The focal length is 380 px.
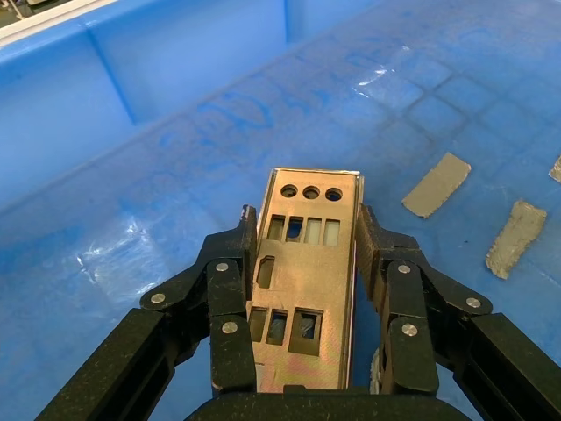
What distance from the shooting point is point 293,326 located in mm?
150

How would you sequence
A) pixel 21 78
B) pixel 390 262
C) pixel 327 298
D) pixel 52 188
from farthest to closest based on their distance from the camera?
pixel 52 188
pixel 21 78
pixel 327 298
pixel 390 262

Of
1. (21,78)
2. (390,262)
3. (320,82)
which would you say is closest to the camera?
(390,262)

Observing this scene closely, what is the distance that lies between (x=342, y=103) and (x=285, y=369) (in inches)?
7.08

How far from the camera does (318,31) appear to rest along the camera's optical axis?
29.4 centimetres

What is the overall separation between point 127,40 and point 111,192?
0.085m

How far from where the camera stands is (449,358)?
0.110 m

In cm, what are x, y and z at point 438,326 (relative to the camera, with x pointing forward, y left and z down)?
(11.1, -4.7, 3.5)

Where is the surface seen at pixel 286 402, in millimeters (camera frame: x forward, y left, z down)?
(70, -1, 35)

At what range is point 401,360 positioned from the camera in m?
0.084

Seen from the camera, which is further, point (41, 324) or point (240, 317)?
point (41, 324)

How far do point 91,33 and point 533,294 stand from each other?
24.8 centimetres

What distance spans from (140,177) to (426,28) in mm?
245

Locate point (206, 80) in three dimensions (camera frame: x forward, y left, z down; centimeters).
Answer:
(25.6, 4.9, -8.7)

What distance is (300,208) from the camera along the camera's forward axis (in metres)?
0.183

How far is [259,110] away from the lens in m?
0.257

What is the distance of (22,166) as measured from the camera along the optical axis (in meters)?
0.213

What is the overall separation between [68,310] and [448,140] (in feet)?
0.748

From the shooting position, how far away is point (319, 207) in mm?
182

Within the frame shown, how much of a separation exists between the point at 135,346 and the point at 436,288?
84 mm

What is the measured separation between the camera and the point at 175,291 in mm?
113

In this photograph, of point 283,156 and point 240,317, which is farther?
point 283,156

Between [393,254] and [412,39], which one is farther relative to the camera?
[412,39]
